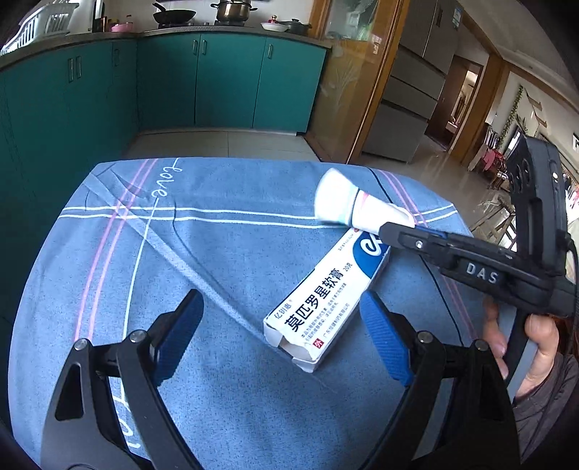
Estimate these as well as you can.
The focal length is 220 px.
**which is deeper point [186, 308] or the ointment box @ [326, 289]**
The ointment box @ [326, 289].

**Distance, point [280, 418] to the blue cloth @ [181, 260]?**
About 137 mm.

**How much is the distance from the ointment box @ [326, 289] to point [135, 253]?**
About 155 mm.

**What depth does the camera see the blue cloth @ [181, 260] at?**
About 165 mm.

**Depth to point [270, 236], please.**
About 202 mm.

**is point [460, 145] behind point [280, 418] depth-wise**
Yes.

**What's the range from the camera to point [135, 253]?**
About 159 mm.

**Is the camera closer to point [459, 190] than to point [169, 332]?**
No.

